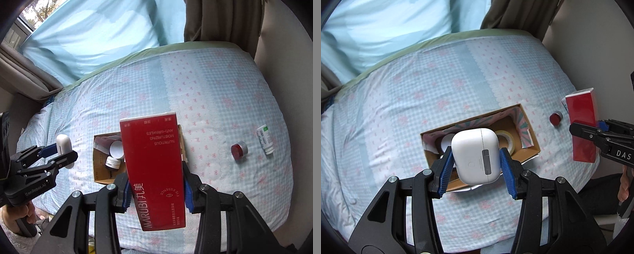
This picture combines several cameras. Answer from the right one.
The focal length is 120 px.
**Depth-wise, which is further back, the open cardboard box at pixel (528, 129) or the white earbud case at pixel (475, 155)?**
The open cardboard box is further.

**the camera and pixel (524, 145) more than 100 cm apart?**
no

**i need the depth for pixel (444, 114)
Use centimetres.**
Estimated at 42.3 cm.

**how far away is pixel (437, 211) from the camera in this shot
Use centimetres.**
It's 32.1 cm away.

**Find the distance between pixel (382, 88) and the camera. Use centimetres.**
Pixel (382, 88) sits about 42.4 cm away.

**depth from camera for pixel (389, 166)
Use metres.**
It's about 0.345 m away.

